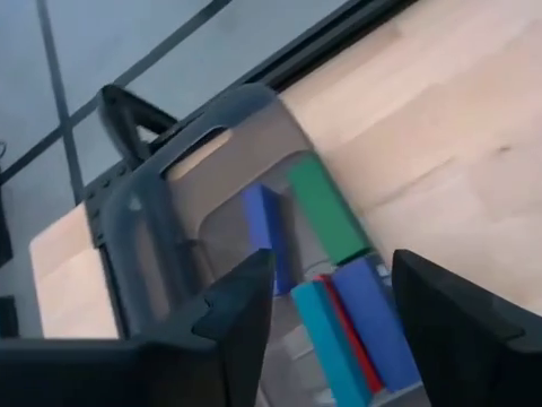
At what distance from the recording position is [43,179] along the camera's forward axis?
189.0 centimetres

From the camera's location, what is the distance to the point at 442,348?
0.241 ft

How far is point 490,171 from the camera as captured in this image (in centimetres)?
21.2

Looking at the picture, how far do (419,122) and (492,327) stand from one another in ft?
0.664

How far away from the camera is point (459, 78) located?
23.0 centimetres

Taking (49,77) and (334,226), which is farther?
(49,77)

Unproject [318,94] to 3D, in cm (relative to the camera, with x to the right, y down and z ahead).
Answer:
(3.7, -8.2, 27.6)

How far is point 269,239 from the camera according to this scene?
0.240 meters

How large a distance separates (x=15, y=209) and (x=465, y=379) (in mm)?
2313

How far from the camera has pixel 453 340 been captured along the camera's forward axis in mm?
69

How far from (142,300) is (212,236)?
7.3 cm

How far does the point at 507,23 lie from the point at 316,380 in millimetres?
261

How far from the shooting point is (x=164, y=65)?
163.5 centimetres

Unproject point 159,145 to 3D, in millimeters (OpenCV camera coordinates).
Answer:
(-93, -49, 317)

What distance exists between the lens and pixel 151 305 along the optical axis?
289 millimetres

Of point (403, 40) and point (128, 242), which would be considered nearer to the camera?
point (403, 40)
